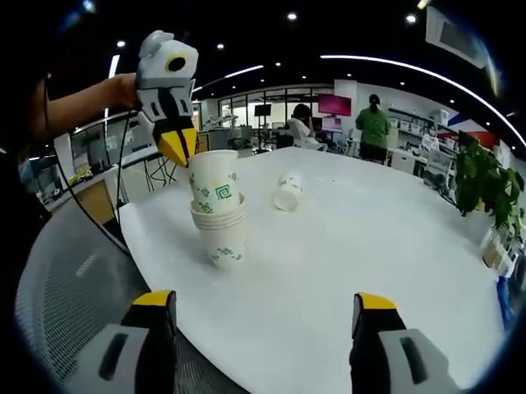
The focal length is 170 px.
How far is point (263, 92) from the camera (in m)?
4.829
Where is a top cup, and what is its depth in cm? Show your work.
Location: (212, 170)
Edges: (212, 151), (215, 213)
Apparent size = sqrt((215 - 212)^2 + (213 - 151)^2) = 62 px
Actual size ≈ 7.0 cm
Distance from the camera = focal length * actual size / apparent size = 170 * 7.0 / 62 = 19.2 cm
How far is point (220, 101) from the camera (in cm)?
532.3
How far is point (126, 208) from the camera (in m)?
0.433
